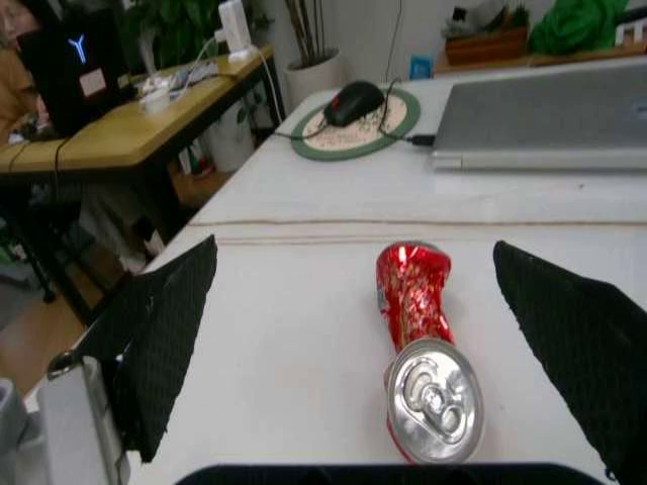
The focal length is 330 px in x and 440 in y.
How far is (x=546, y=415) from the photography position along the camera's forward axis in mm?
194

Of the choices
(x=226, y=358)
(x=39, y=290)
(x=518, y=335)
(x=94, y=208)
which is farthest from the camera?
(x=39, y=290)

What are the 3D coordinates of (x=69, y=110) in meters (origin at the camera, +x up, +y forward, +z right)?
(0.353, 1.166, -0.913)

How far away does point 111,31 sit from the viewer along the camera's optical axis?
4.170 ft

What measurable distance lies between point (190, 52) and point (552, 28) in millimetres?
2037

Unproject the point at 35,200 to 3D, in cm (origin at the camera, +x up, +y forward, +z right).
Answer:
(14.6, 155.0, -137.6)

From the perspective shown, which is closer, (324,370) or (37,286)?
(324,370)

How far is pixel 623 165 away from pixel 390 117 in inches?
11.46

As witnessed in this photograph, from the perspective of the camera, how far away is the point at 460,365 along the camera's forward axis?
18.5 cm

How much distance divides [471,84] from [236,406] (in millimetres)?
473

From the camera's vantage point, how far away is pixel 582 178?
32.2 centimetres

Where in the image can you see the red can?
(420, 338)

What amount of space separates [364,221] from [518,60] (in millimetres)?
1766

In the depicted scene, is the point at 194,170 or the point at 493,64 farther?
the point at 194,170

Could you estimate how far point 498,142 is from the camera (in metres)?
0.37

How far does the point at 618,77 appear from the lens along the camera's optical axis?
406 millimetres

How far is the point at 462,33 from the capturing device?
1.75 metres

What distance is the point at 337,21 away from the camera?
2.31 meters
